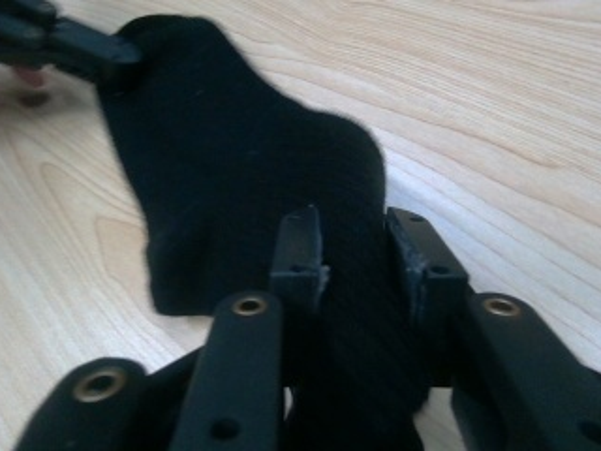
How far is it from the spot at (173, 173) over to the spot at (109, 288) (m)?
0.055 metres.
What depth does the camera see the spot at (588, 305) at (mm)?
126 millimetres.
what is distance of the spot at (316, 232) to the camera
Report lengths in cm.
9.1 centimetres.
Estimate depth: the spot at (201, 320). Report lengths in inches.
5.9 inches.
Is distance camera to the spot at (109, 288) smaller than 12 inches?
Yes.
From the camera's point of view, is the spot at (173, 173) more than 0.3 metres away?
No.
